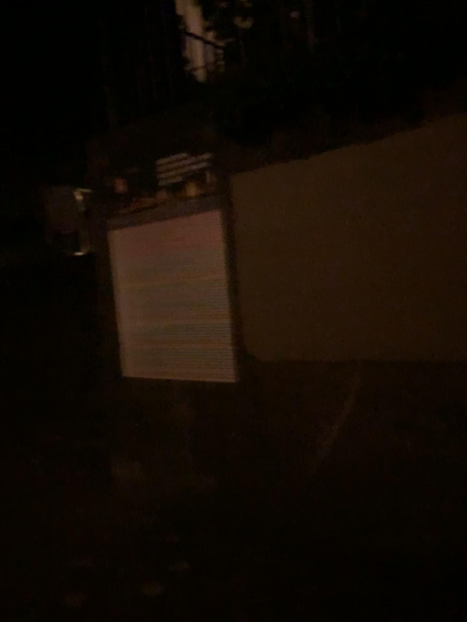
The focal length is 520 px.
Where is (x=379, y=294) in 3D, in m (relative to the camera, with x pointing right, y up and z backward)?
(0.63, 0.04, -2.22)

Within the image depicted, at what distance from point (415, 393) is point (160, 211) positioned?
1.63m

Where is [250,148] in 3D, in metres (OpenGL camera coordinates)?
(0.09, 0.75, -2.53)

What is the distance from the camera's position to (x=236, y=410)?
8.93ft

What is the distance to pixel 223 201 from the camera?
2.65 meters

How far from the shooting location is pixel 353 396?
233 cm

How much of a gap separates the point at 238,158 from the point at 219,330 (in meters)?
0.88

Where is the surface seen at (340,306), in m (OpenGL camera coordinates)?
(0.48, -0.01, -2.33)

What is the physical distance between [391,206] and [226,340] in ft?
3.51

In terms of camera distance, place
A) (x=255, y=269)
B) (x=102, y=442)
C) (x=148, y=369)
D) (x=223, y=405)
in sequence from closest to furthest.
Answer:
1. (x=255, y=269)
2. (x=223, y=405)
3. (x=148, y=369)
4. (x=102, y=442)

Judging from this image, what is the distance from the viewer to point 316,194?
7.72 feet

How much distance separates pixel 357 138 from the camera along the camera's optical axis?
222 cm

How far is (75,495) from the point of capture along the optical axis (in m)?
3.56

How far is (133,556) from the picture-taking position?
274 cm

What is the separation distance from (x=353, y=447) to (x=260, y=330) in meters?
0.70

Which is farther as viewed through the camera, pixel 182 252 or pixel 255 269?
pixel 182 252

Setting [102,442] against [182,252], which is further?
[102,442]

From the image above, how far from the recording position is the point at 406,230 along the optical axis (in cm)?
213

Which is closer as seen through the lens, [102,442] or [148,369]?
[148,369]

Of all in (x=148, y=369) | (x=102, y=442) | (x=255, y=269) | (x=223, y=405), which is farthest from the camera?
(x=102, y=442)

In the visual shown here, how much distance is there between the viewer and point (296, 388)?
98.2 inches

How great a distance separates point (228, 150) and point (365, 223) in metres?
0.81

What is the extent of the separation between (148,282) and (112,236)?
0.40 meters
